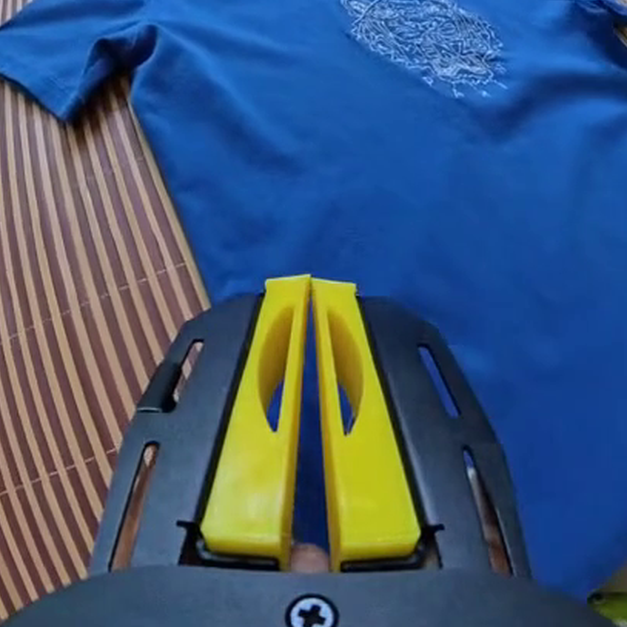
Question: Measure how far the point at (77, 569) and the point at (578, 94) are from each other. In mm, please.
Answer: ~732 mm

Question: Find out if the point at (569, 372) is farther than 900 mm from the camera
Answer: no

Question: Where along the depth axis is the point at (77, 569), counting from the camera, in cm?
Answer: Roughly 25.2 cm from the viewpoint.

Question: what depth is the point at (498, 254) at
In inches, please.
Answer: Looks like 14.9 in.

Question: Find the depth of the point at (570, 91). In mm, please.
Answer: About 470 mm.

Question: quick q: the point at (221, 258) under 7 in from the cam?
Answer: no

